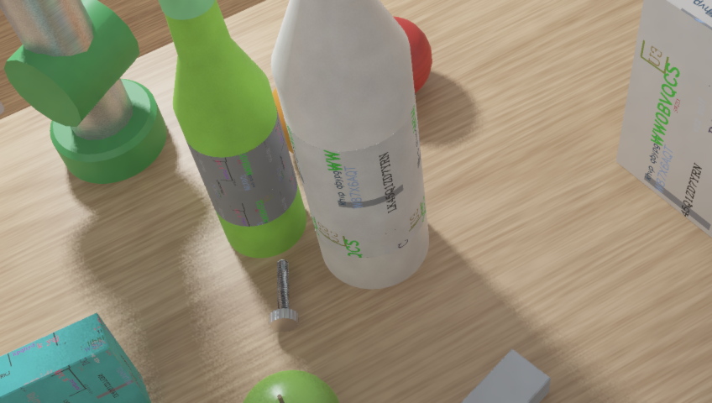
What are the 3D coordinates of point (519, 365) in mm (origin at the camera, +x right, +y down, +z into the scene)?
(99, 99, 568)

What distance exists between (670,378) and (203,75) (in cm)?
33.4

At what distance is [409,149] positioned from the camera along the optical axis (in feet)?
1.78

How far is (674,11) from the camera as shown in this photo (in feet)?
1.75

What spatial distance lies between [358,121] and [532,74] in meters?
0.28

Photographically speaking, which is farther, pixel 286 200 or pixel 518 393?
pixel 286 200

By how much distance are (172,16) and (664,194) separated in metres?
0.35

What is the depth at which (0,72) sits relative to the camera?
1735 mm

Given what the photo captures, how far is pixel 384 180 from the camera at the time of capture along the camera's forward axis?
1.781 feet

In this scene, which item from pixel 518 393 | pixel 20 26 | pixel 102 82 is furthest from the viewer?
pixel 102 82

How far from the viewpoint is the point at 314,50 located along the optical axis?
471 millimetres

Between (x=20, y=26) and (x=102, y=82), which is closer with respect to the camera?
(x=20, y=26)

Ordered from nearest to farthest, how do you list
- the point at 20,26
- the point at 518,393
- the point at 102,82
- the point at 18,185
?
the point at 518,393 → the point at 20,26 → the point at 102,82 → the point at 18,185

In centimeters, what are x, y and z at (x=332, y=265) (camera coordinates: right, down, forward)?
(-1.6, 4.3, 63.5)

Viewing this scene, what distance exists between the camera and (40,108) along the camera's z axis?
2.198 feet

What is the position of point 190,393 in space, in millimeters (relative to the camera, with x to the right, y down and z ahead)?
(-107, 124, 607)

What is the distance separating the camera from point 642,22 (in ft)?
1.84

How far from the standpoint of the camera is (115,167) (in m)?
0.70

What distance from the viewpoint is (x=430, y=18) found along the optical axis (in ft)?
2.56

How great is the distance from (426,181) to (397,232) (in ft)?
0.34

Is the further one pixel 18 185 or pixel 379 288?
pixel 18 185

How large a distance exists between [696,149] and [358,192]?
0.711 ft

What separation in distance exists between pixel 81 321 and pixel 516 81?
0.38 metres
